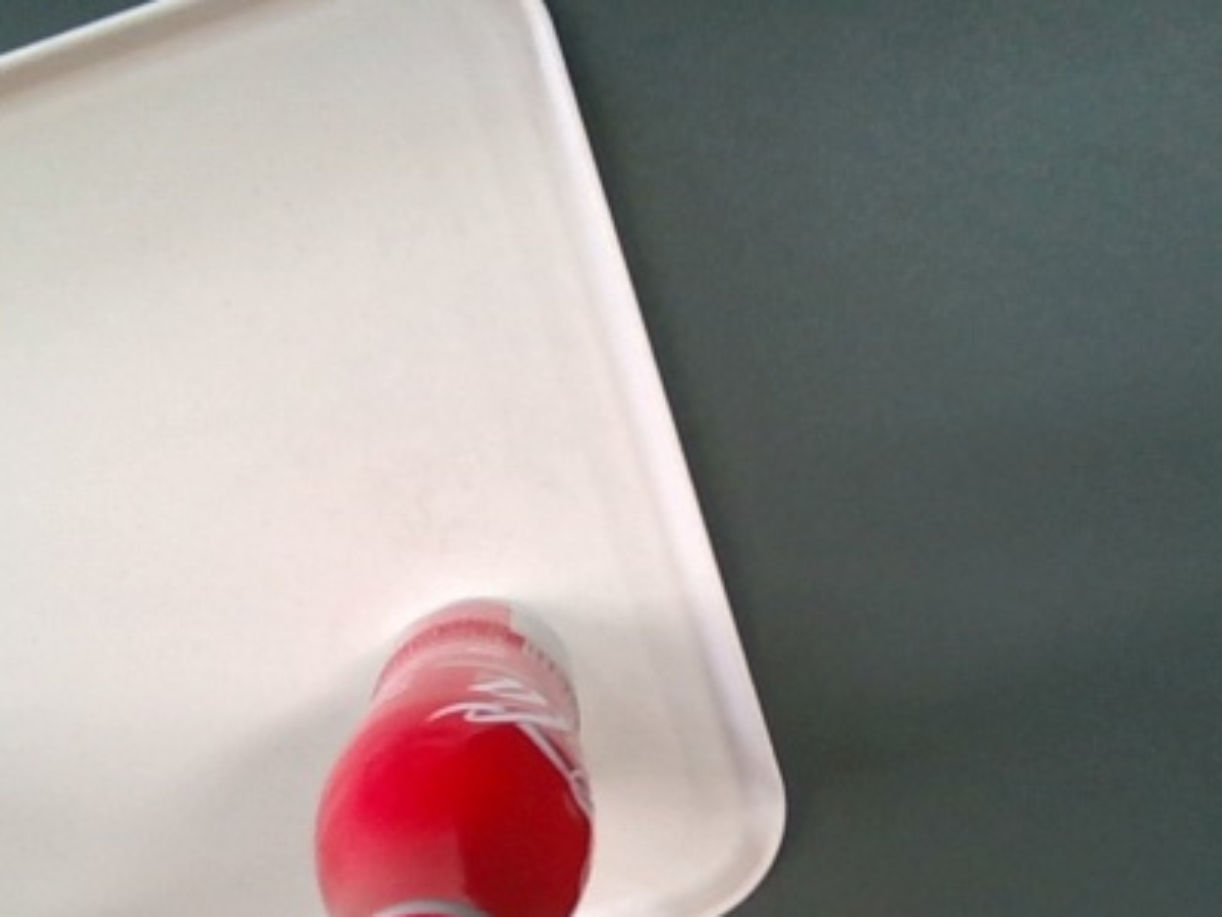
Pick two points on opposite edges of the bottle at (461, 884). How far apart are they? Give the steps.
True size ≈ 4.0 cm
Opposite edges: (322, 884), (585, 884)
Apparent size = 585 - 322 = 263 px
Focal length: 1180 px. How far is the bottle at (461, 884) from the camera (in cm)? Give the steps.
Depth = focal length · true size / apparent size = 1180 · 4.0 / 263 = 17.9 cm
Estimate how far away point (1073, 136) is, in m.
0.282
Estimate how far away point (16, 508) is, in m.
0.288
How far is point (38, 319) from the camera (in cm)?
28.0
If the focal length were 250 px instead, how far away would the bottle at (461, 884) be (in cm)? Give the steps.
Depth = focal length · true size / apparent size = 250 · 4.0 / 263 = 3.8 cm
